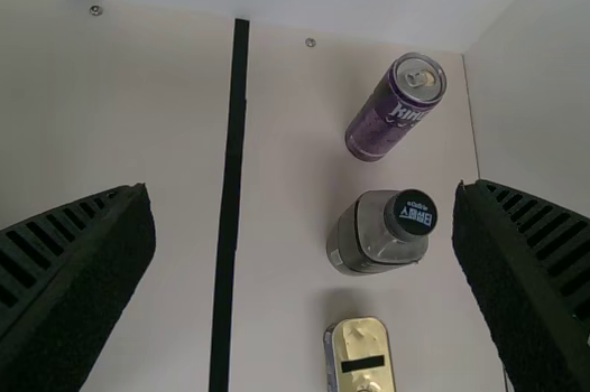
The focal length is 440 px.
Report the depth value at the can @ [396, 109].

41.9 cm

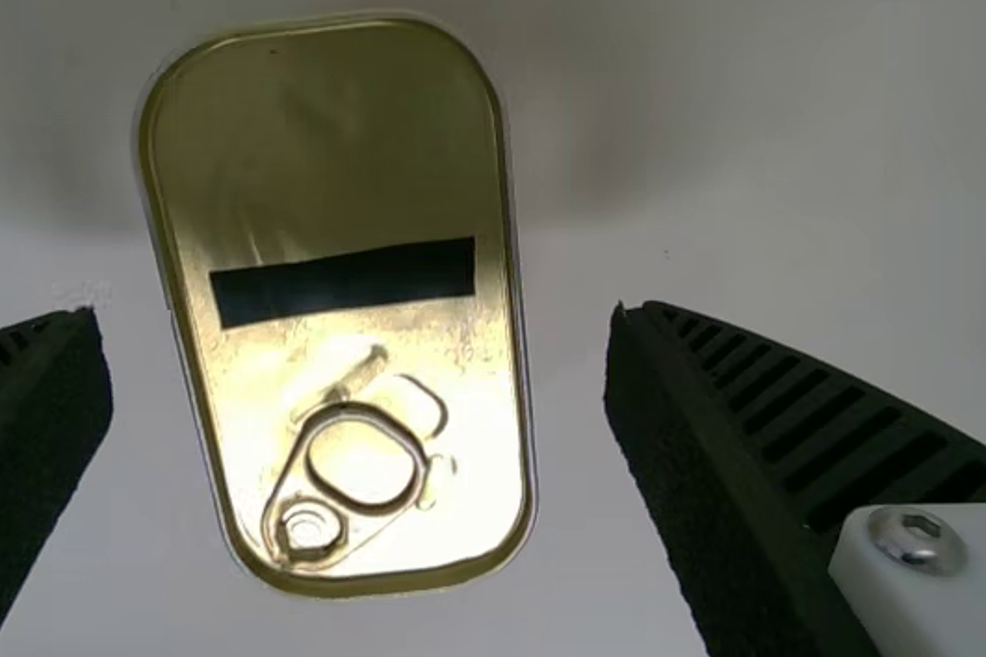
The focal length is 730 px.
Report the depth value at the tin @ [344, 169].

11.4 cm

